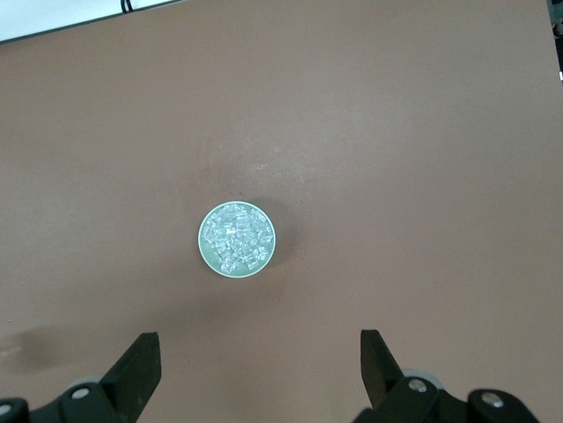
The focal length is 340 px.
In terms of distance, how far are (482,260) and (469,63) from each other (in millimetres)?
377

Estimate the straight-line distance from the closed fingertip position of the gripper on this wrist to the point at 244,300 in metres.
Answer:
0.506

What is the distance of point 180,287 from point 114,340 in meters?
0.166

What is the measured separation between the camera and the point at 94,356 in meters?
0.654

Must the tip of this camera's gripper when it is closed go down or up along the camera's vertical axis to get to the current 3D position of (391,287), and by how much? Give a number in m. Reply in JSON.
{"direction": "down", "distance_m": 0.085}

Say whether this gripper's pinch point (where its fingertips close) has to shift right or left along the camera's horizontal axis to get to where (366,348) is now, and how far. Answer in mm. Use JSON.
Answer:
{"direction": "right", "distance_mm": 45}

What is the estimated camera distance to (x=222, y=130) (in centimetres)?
63.0

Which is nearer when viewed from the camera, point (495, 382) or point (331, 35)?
point (331, 35)

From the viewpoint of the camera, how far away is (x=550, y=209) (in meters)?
0.657

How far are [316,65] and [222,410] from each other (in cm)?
68.8

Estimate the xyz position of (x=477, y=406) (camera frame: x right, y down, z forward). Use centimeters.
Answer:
(5.4, 5.4, 9.3)

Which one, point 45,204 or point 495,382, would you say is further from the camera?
point 495,382

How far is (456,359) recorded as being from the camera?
0.675 meters

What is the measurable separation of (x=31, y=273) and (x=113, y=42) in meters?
0.457

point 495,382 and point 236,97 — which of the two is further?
point 495,382

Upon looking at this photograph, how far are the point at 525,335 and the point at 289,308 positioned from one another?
0.477 m

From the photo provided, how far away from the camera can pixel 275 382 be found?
668mm

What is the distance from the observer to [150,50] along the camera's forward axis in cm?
61.6

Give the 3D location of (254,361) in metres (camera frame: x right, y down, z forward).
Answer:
(-0.056, 0.291, 0.664)

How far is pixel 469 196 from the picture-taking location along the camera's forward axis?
2.137 ft

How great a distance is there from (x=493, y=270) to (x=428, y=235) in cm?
14.9

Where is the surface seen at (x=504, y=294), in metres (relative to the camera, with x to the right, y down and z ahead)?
(0.438, 0.162, 0.668)

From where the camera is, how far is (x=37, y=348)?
650 millimetres

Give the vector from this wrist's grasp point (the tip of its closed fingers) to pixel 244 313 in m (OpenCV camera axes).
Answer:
(-0.065, 0.133, 0.492)

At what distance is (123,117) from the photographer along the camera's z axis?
624 mm
